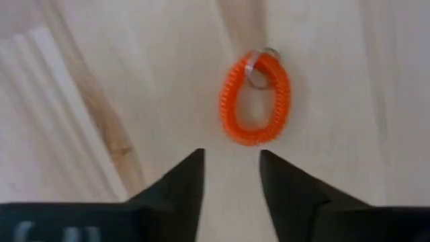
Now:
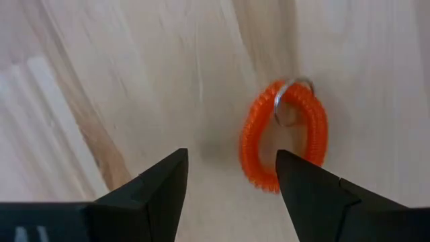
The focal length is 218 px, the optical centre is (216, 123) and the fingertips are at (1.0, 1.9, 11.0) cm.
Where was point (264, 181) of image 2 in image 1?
[239, 137]
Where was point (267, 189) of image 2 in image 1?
[242, 144]
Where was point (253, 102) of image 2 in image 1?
[230, 69]
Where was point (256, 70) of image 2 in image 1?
[233, 41]
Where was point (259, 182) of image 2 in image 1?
[236, 139]
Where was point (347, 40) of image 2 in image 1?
[306, 19]
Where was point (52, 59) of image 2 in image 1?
[55, 31]
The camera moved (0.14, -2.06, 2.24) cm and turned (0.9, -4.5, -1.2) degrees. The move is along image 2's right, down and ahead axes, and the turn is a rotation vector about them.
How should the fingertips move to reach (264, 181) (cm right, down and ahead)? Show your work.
Match in image 1: (239, 137)
Lens distortion: small
With the camera's turn undone = (239, 137) rotated by (-0.9, 4.5, 1.2) degrees = (256, 141)
Parallax in y = 141 - 181 = -40 px
Pixels from centre = 141 - 123 = 18 px
Depth = (focal length × move down - pixels from centre × move ahead) / parallax = (218 × (-2.06) - 18 × 2.24) / (-40) = (-449.08 - 40.32) / (-40) = -489.4 / (-40) = 12.2 cm
Right of the camera = (x - centre x) × depth / focal length = (264 - 216) × 12.2 / 218 = 2.7 cm
Down from the camera = (y - centre y) × depth / focal length = (181 - 123) × 12.2 / 218 = 3.2 cm
Offset = (right, down, depth) - fingertips = (2.7, 3.2, 12.2) - (1.0, 1.9, 11.0) = (1.7, 1.3, 1.2) cm
Would the fingertips close on that exact spot? maybe
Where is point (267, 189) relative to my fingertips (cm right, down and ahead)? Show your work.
Match in image 1: (242, 144)
Lens distortion: small
With the camera's turn undone = (242, 144) rotated by (-0.9, 4.5, 1.2) degrees = (259, 148)
Parallax in y = 148 - 189 = -41 px
Pixels from centre = 148 - 123 = 25 px
Depth = (focal length × move down - pixels from centre × move ahead) / parallax = (218 × (-2.06) - 25 × 2.24) / (-41) = (-449.08 - 56) / (-41) = -505.08 / (-41) = 12.3 cm
Right of the camera = (x - centre x) × depth / focal length = (267 - 216) × 12.3 / 218 = 2.9 cm
Down from the camera = (y - centre y) × depth / focal length = (189 - 123) × 12.3 / 218 = 3.7 cm
Offset = (right, down, depth) - fingertips = (2.9, 3.7, 12.3) - (1.0, 1.9, 11.0) = (1.9, 1.8, 1.3) cm
Would the fingertips close on that exact spot? no
